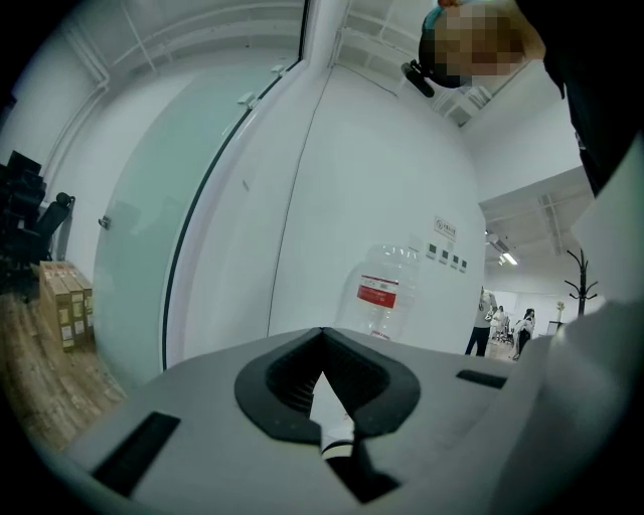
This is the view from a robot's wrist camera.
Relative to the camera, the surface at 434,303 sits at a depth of 862 millimetres.
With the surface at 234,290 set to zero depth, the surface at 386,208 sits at 192 millimetres.
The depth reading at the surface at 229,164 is 467 millimetres.
